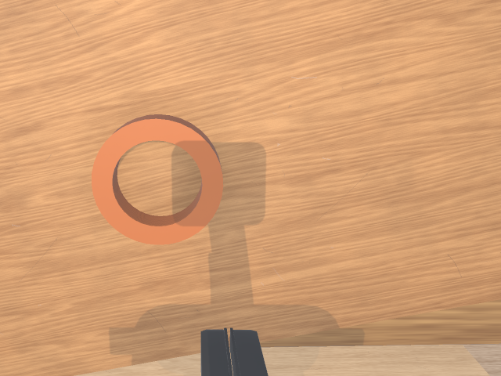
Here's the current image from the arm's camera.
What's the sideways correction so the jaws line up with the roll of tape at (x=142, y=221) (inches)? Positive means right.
-2.1

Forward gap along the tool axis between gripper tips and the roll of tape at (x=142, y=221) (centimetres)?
25.6

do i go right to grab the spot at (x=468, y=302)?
Yep

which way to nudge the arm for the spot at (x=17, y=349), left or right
left

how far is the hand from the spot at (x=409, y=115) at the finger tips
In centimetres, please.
32.2

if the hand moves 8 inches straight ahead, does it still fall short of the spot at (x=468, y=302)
Yep

